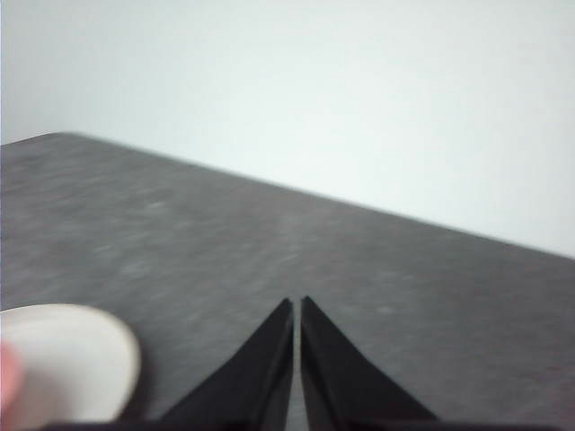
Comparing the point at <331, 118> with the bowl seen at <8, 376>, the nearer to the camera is the bowl seen at <8, 376>.
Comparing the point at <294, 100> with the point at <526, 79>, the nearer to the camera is the point at <526, 79>.
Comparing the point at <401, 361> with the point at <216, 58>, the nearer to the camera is the point at <401, 361>.
